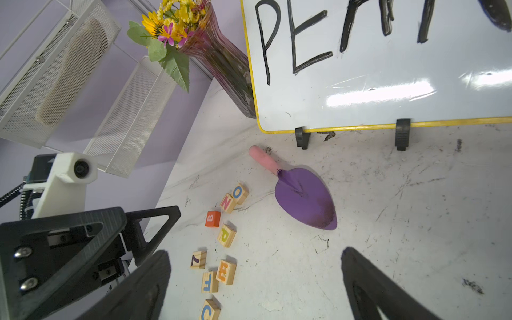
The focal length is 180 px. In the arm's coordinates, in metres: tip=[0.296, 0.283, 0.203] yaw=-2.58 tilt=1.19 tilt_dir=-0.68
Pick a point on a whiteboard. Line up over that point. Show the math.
Whiteboard: pixel (392, 78)
Spot straight below the gripper: (352, 278)
Error right in the image ≈ 0.118 m
Error up in the image ≈ 0.191 m
Image right, in the arm's axes = (cos(yaw), sin(yaw)) = (cos(-2.58), sin(-2.58)) = (-0.846, -0.533)
Image up, in the arm's axes = (-sin(yaw), cos(yaw)) = (0.533, -0.846)
Move = error right · image right + error up · image up = 0.118 · (-0.846, -0.533) + 0.191 · (0.533, -0.846) = (0.002, -0.224) m
Goal = tip + move = (0.296, 0.283) + (0.002, -0.224) = (0.298, 0.059) m
Length of the move = √(0.002² + (-0.224)²) = 0.224 m
Lined up before the move (within 0.02 m)? 0.224 ≥ 0.02, so no
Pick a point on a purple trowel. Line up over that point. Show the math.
Purple trowel: pixel (303, 196)
Spot straight below the gripper: (352, 278)
Error right in the image ≈ -0.036 m
Error up in the image ≈ 0.099 m
Image right, in the arm's axes = (cos(yaw), sin(yaw)) = (cos(-2.58), sin(-2.58)) = (-0.846, -0.533)
Image up, in the arm's axes = (-sin(yaw), cos(yaw)) = (0.533, -0.846)
Move = error right · image right + error up · image up = -0.036 · (-0.846, -0.533) + 0.099 · (0.533, -0.846) = (0.083, -0.065) m
Goal = tip + move = (0.296, 0.283) + (0.083, -0.065) = (0.379, 0.218) m
Length of the move = √(0.083² + (-0.065)²) = 0.105 m
Lined up before the move (within 0.02 m)? 0.105 ≥ 0.02, so no
